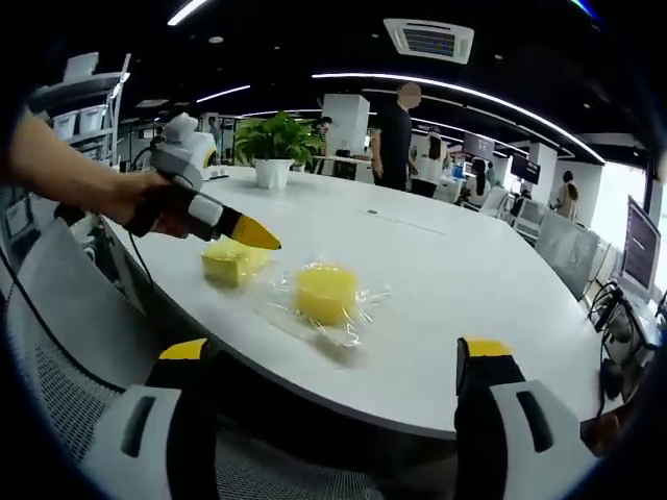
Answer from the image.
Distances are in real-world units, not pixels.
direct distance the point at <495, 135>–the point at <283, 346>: 754.2 cm
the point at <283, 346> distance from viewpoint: 21.7 cm
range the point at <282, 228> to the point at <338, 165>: 350.1 cm
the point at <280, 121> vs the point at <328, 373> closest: The point at <328, 373>
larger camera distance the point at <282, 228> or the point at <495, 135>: The point at <495, 135>
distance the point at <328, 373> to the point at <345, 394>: 2.9 cm
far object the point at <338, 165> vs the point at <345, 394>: The point at <338, 165>
